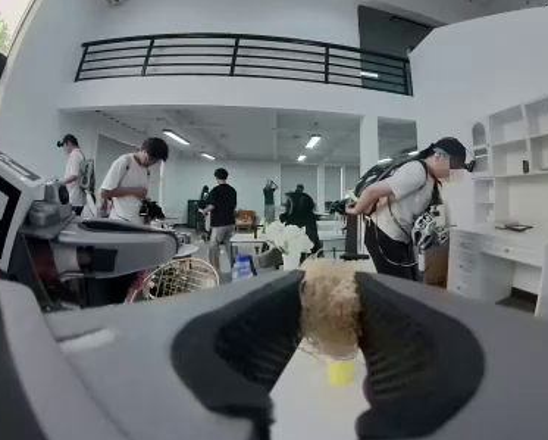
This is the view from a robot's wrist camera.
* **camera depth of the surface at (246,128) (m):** 4.482
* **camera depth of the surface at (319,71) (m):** 2.966
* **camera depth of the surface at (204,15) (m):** 2.847
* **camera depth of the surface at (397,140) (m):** 4.977
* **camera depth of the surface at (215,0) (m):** 2.785
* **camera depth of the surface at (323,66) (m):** 2.964
